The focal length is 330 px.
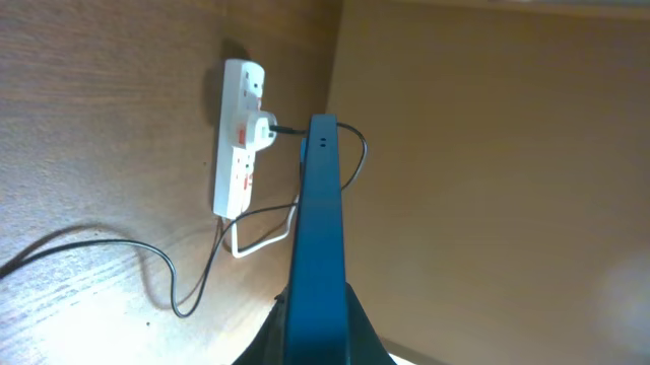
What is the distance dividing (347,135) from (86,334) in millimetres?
607

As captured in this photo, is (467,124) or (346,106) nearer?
(467,124)

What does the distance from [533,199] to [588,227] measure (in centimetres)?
11.0

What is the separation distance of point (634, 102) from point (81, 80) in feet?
2.708

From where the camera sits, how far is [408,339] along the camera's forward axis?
2.674 ft

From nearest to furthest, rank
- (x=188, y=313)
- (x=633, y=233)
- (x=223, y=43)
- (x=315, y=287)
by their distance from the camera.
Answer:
(x=315, y=287) < (x=223, y=43) < (x=188, y=313) < (x=633, y=233)

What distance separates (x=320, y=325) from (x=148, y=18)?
32.2cm

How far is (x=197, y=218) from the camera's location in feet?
1.390

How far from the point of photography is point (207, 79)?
14.91 inches

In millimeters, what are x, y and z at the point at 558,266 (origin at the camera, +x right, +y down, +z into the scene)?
(473, 169, 665)

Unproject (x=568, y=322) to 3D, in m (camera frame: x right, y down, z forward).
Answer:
(0.503, 0.290, 0.677)

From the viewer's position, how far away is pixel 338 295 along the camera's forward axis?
0.073 m

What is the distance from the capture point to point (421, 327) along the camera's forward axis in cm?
79.6

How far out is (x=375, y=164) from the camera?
2.506 ft

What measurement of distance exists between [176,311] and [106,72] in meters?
0.303

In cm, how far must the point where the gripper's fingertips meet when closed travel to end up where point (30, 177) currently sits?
25.1

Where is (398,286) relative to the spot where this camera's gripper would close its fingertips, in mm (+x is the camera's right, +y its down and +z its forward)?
(177, 216, 700)

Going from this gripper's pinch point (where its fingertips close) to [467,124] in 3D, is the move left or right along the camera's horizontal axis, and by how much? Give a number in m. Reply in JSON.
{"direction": "right", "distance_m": 0.298}

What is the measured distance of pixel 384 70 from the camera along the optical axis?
0.734 m

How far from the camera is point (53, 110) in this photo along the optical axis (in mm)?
235

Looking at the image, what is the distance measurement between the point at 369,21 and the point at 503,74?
306 mm

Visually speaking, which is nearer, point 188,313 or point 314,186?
point 314,186

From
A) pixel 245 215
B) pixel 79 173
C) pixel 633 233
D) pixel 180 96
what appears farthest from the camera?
pixel 633 233

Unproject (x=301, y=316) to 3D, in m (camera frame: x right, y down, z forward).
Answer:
(-0.005, 0.028, 0.068)

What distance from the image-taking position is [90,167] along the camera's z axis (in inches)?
10.65

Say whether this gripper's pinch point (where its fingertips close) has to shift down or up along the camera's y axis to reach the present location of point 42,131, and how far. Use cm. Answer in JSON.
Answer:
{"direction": "up", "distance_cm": 7.0}

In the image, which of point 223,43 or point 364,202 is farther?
point 364,202
